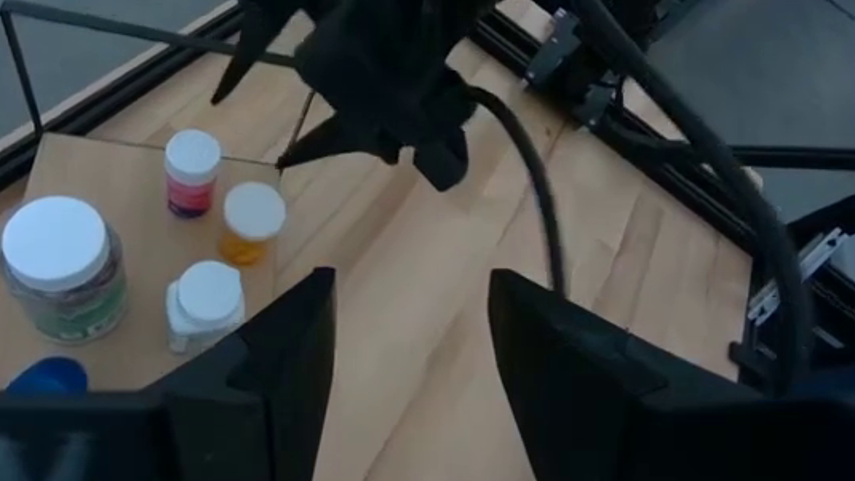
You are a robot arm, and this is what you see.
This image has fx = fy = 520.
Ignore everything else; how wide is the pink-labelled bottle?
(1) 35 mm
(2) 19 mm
(1)

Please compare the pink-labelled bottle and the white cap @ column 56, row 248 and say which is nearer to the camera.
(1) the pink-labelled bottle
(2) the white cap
(2)

